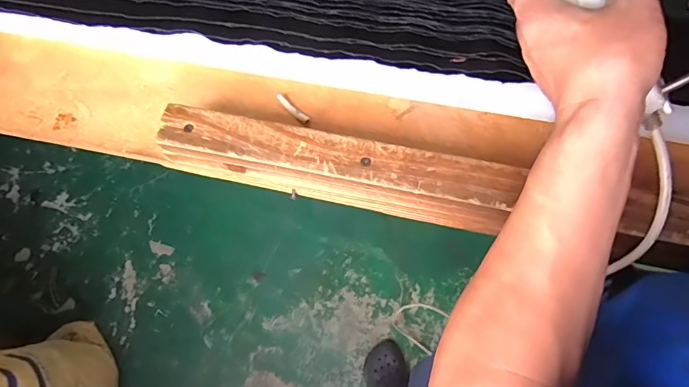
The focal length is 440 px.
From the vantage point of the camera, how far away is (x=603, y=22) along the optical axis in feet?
0.814

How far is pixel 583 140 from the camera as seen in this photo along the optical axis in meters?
0.238

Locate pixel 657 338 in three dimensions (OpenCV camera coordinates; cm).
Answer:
(16.5, 7.7, 23.2)

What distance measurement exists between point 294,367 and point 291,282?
0.239 m

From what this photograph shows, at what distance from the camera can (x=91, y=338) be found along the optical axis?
1241 mm

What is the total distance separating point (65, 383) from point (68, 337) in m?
0.294

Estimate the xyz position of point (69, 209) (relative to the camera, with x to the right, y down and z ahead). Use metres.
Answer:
(-0.910, 0.054, 1.456)

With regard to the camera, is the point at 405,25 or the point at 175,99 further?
the point at 175,99

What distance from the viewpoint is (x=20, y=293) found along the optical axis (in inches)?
53.59

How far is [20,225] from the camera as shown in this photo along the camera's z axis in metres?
1.445

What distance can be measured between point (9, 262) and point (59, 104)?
130.3cm

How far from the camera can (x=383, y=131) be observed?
40.7 cm

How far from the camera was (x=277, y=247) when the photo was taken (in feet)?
4.387

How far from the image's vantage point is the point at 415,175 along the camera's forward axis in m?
0.349

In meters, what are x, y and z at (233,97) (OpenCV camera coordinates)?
(-0.107, -0.093, 0.425)

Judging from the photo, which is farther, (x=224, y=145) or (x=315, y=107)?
(x=315, y=107)

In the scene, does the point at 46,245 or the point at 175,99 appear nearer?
the point at 175,99

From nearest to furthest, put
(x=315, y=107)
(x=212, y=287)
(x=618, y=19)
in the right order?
(x=618, y=19) < (x=315, y=107) < (x=212, y=287)

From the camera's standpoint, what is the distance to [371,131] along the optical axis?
0.408 m

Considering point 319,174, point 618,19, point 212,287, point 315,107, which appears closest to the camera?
point 618,19

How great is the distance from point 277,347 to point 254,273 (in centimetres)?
23.1

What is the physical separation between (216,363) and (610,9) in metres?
1.253

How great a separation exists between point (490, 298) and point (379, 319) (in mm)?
1093
